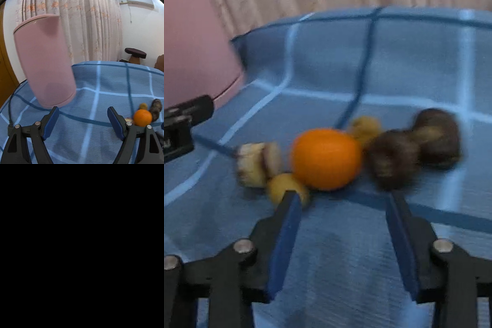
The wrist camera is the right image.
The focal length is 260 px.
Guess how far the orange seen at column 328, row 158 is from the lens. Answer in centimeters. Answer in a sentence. Relative to the camera, the orange seen at column 328, row 158 sits at a depth of 15.8 centimeters.
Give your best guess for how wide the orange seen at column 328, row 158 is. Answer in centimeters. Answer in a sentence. The real-world width of the orange seen at column 328, row 158 is close to 4.6 centimeters.
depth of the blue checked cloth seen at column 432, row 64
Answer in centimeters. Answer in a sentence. The z-distance from the camera to the blue checked cloth seen at column 432, row 64 is 23.7 centimeters.
